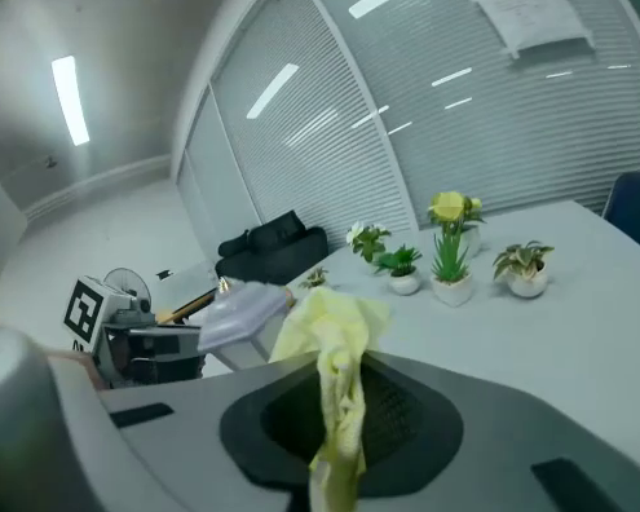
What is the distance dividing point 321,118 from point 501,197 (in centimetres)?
85.4

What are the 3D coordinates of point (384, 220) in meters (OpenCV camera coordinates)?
(0.293, -0.164, 0.849)

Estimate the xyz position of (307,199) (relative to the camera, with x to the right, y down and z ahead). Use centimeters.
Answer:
(-7.9, -32.7, 111.7)

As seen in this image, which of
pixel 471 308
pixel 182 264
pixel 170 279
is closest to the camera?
pixel 471 308

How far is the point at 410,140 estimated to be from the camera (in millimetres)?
638

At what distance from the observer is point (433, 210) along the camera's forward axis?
0.367 meters

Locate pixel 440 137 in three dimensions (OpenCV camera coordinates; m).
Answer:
(0.428, -0.437, 0.563)

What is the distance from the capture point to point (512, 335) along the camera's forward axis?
16.3cm

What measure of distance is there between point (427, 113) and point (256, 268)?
46.05 inches

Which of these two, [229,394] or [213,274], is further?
[213,274]

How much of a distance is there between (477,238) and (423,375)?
43.1 centimetres

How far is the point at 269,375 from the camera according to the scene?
2.97 inches

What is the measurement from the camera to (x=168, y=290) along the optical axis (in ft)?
4.375

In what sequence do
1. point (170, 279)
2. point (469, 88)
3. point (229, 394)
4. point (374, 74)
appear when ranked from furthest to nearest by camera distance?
point (170, 279) > point (374, 74) > point (469, 88) > point (229, 394)

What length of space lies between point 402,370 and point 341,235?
0.997 metres

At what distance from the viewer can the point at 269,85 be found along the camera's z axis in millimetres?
937

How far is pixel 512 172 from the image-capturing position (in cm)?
44.3

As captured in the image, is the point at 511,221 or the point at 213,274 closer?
the point at 511,221

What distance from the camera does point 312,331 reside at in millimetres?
114

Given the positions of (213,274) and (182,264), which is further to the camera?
(182,264)

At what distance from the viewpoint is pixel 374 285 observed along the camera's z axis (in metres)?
0.470

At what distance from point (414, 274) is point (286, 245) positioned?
34.53 inches

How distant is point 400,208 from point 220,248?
156.0 centimetres
